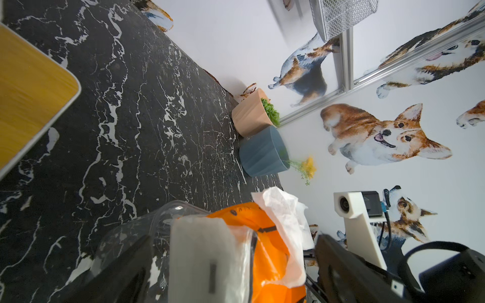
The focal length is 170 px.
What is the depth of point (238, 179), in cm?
47.5
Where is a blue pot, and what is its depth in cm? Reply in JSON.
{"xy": [263, 154], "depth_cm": 47.2}
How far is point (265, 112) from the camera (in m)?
0.509
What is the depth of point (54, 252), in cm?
15.2
